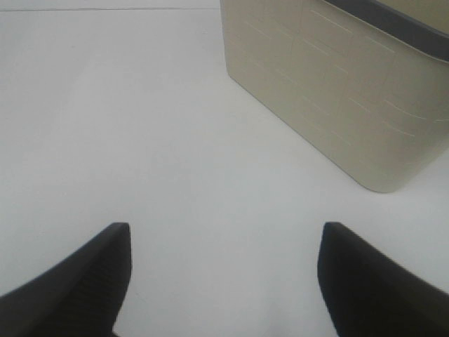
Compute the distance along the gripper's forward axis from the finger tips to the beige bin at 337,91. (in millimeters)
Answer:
About 263mm.
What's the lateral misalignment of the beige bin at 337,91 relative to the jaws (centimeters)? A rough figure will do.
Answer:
Right by 12cm.
